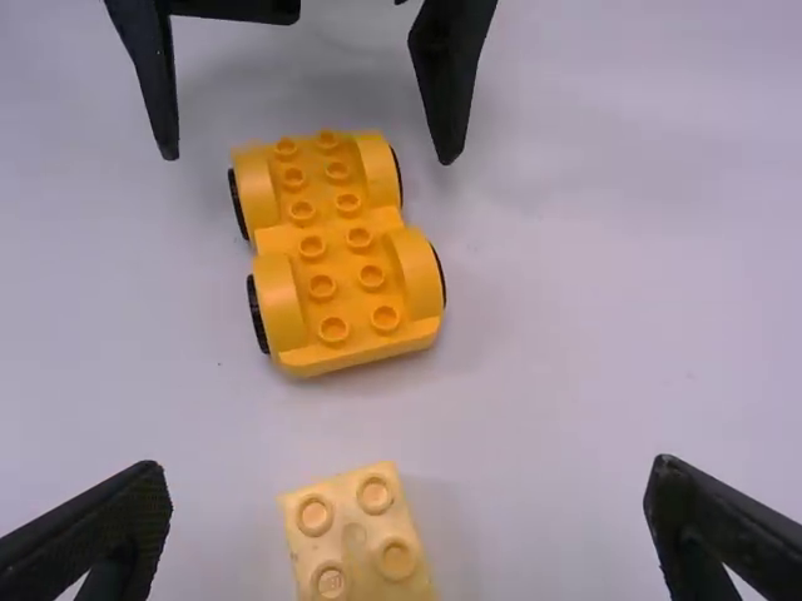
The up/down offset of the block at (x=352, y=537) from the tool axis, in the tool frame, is 3.2 cm down.
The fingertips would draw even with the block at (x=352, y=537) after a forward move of 1.4 cm.
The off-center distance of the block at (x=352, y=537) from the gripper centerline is 1.3 cm left.
